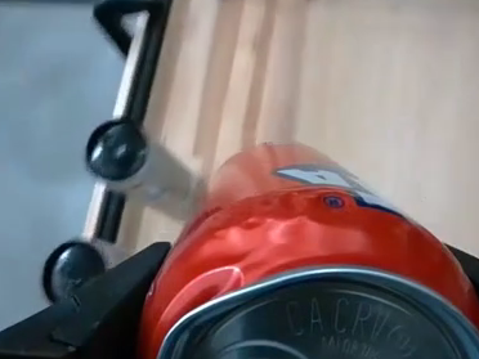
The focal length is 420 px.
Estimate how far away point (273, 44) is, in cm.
50.9
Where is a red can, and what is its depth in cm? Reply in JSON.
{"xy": [291, 218], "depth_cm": 6.9}
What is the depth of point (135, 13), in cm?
53.5
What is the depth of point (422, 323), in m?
0.063
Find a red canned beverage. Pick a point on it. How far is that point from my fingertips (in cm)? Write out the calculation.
Where the fingertips would meet: pixel (297, 263), depth ≈ 11.0 cm
Red canned beverage: pixel (314, 317), depth ≈ 6.3 cm
Ahead = object depth - fingertip depth = 6.3 - 11.0 = -4.7 cm
Right of the fingertips ≈ -0.2 cm
Down from the fingertips ≈ 0.0 cm
Straight-line distance = √(ahead² + right² + down²) = √((-4.7)² + (-0.2)² + 0.0²) = 4.7 cm
